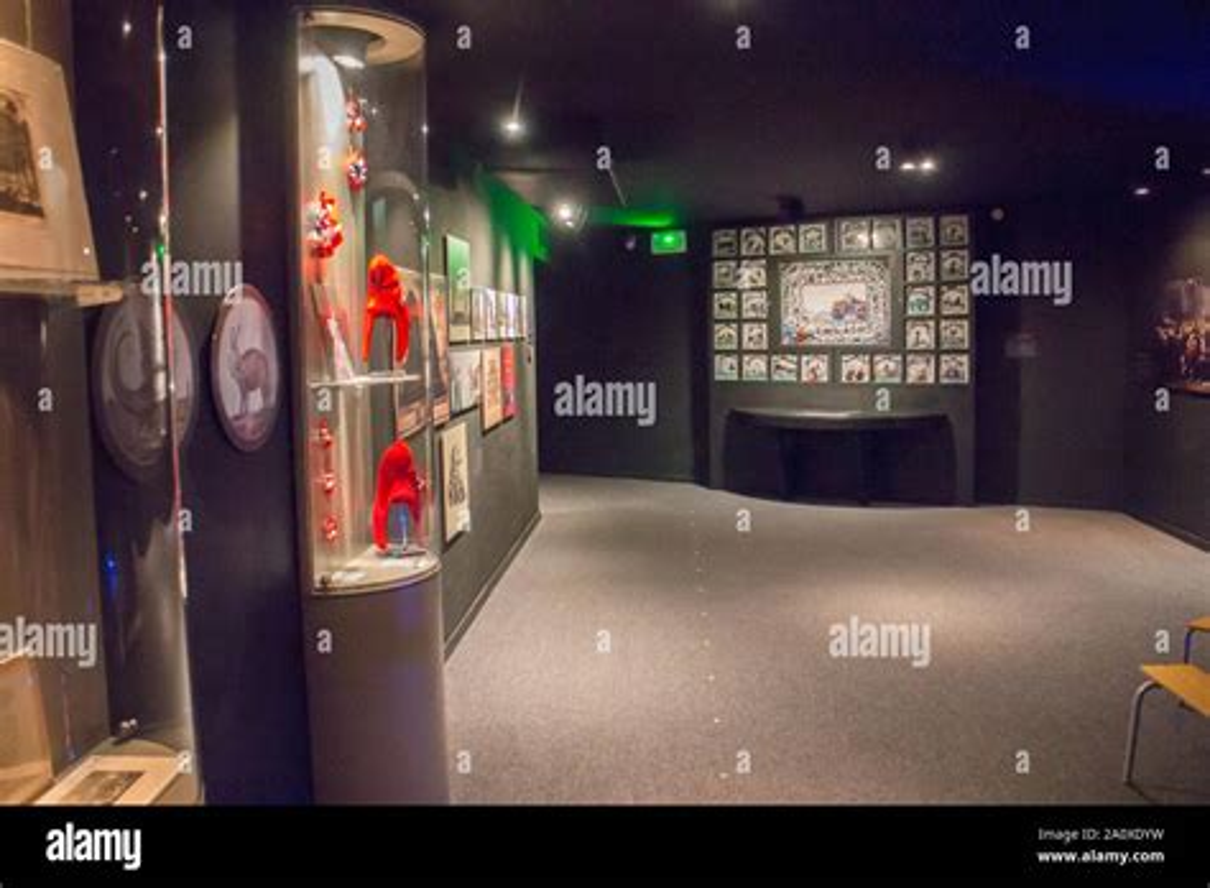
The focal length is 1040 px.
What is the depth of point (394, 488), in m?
3.32
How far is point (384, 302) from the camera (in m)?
3.35
